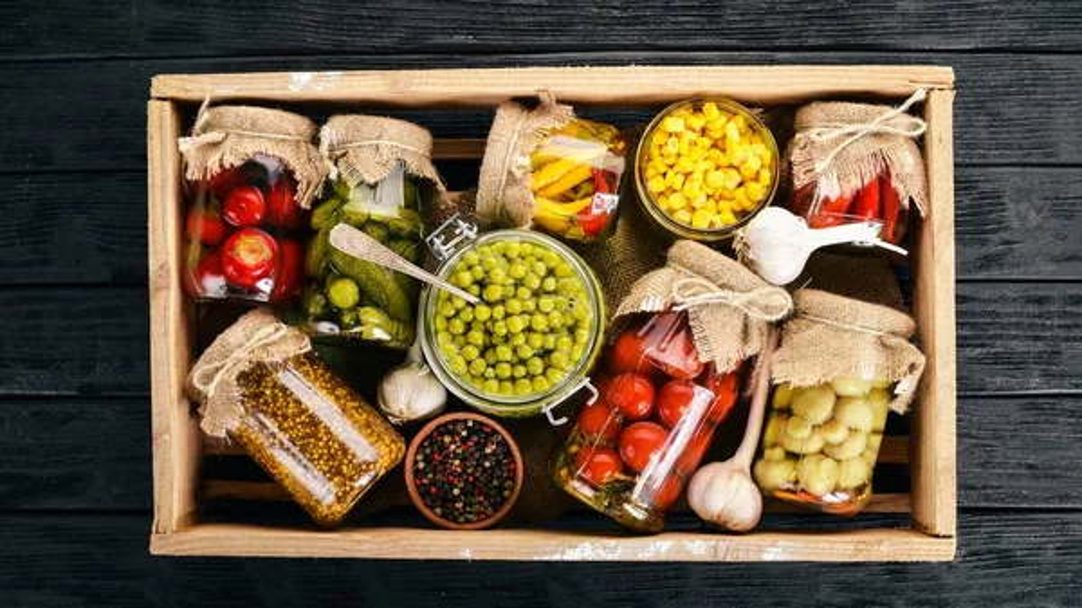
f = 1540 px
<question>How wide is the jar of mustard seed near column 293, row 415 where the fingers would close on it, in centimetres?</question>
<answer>About 7.1 cm.</answer>
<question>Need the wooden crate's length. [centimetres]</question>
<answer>About 47.6 cm.</answer>
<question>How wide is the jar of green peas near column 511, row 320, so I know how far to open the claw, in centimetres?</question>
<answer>About 11.1 cm.</answer>
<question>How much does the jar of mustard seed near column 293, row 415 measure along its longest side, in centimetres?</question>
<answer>About 12.9 cm.</answer>
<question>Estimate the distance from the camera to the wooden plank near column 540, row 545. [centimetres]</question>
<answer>About 91.5 cm.</answer>
